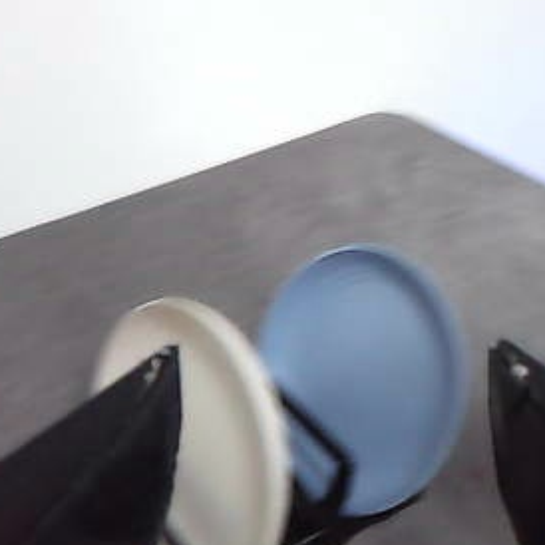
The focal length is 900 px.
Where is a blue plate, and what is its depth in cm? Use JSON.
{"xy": [359, 335], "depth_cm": 70.7}
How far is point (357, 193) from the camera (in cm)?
109.0
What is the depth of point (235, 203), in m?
1.05
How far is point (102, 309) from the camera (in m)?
0.87
